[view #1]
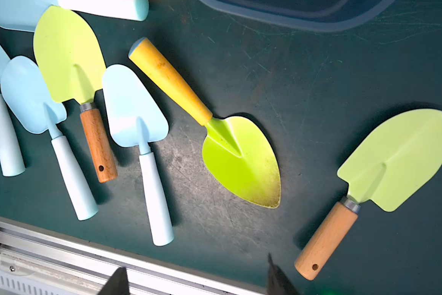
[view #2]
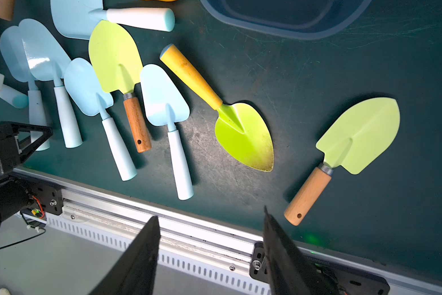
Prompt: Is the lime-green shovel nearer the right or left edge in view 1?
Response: right

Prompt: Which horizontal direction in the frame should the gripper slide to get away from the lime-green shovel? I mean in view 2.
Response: left

